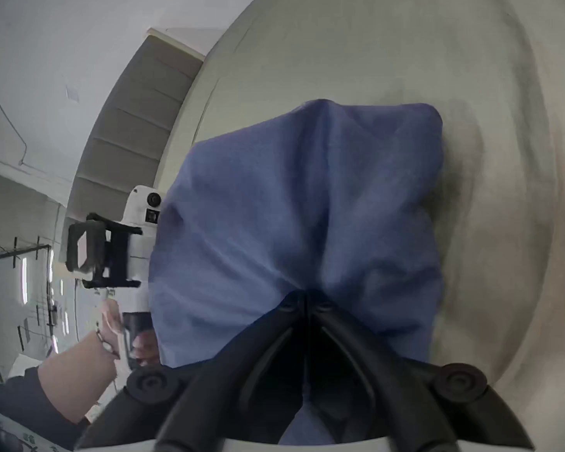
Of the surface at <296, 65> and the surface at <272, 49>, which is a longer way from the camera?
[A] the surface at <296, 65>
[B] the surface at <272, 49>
B
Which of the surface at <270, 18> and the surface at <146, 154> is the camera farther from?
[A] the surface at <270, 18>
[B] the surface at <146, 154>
B
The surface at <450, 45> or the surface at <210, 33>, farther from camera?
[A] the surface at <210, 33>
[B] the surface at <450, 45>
A
